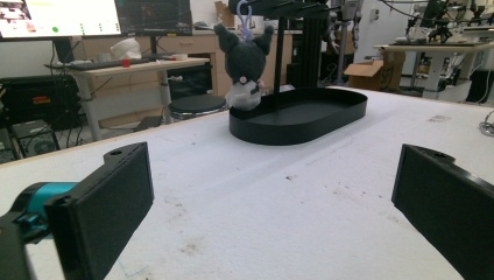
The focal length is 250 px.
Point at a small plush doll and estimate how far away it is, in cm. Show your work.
Location: (246, 53)
Endpoints: (242, 109), (243, 41)
Apparent span = sqrt((243 - 242)**2 + (109 - 41)**2) = 68 px
True span ~ 10.0 cm
Depth = focal length * true span / apparent span = 250 * 10.0 / 68 = 36.8 cm
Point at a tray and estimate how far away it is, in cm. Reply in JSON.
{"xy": [298, 113], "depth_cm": 47.8}
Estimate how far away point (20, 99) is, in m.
2.044
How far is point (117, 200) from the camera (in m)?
0.069
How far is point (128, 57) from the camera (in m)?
1.613
